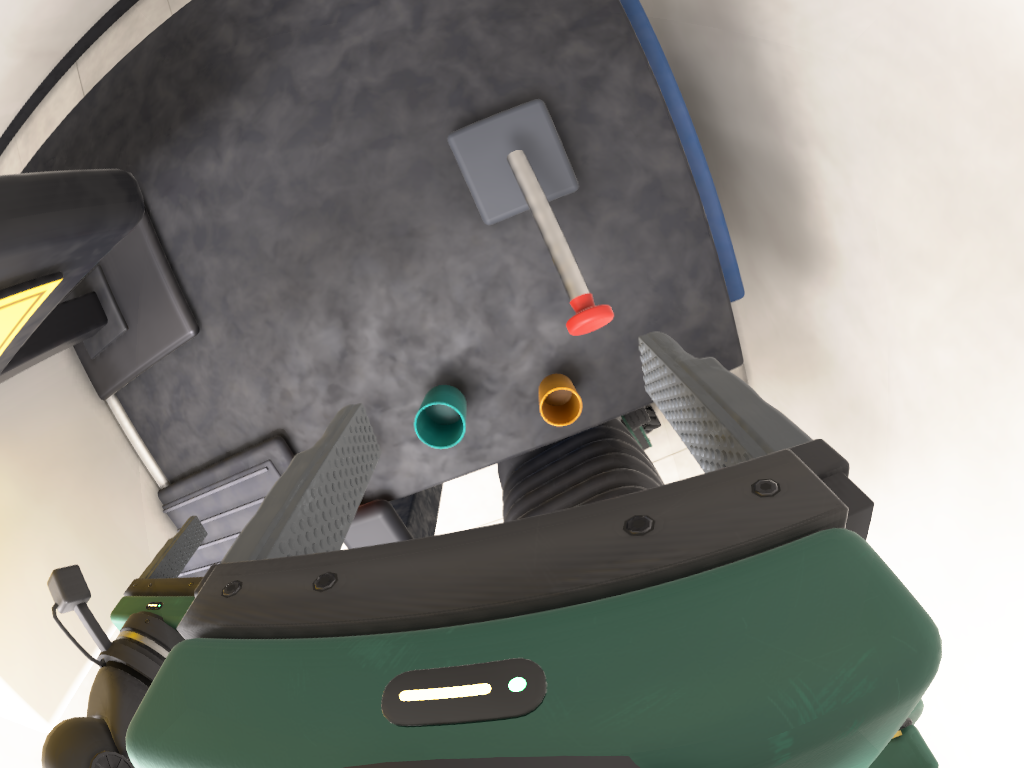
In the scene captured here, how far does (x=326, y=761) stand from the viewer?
0.038m

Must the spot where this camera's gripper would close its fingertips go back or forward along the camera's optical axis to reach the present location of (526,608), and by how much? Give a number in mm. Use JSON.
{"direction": "back", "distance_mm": 128}

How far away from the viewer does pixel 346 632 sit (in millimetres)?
60

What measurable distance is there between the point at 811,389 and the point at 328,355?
1.163 meters

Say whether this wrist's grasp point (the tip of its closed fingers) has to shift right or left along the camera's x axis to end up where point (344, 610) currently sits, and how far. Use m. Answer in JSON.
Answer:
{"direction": "left", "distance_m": 0.022}

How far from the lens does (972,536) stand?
0.550 metres

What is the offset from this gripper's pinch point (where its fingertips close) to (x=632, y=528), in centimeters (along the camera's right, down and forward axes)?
(2.0, 1.6, -12.0)

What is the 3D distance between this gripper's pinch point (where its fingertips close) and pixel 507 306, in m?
0.442

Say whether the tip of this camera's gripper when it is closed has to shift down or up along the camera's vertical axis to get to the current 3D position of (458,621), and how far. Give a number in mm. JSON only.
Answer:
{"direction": "down", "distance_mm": 27}

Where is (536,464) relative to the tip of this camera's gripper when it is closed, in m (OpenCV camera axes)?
(0.047, 0.140, 0.667)

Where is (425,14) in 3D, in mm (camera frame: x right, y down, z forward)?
(-108, -463, 469)

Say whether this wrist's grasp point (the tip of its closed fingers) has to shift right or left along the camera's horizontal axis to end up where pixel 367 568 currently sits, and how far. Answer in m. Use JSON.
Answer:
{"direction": "left", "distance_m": 0.020}

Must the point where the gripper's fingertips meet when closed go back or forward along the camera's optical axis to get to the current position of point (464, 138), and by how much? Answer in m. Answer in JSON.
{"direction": "forward", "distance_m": 0.304}

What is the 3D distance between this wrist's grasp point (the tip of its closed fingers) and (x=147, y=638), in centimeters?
28.4

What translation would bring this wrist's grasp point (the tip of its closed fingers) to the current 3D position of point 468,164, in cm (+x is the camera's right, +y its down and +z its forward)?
(-4.6, -25.3, 31.6)

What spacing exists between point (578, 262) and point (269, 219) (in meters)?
0.416

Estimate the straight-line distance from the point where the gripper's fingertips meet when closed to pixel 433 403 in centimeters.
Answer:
41.3

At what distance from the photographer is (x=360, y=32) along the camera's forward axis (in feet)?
1.551

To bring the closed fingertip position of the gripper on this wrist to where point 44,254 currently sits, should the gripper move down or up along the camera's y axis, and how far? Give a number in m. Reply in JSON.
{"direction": "up", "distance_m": 0.096}

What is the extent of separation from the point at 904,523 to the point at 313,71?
1.376m
